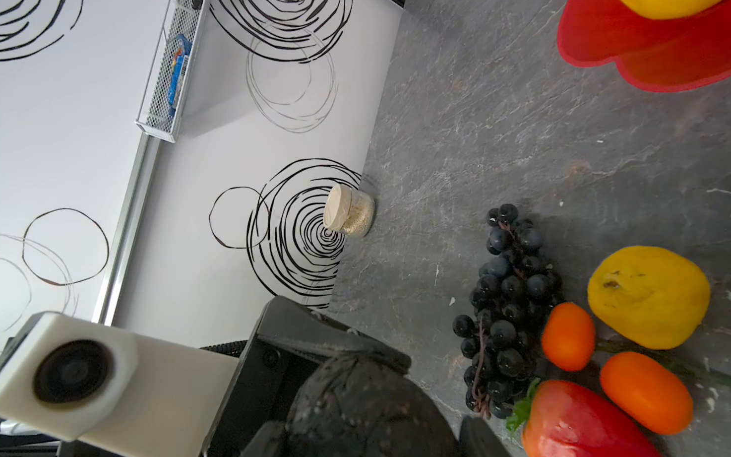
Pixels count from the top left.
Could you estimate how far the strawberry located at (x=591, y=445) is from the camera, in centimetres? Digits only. 18.4
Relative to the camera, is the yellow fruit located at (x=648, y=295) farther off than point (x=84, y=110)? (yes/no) No.
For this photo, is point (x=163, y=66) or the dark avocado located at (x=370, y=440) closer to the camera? dark avocado located at (x=370, y=440)
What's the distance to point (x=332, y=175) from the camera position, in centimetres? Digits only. 76.5
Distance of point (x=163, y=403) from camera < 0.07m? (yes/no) No.
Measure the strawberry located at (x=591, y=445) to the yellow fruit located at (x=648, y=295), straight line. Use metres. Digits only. 0.087
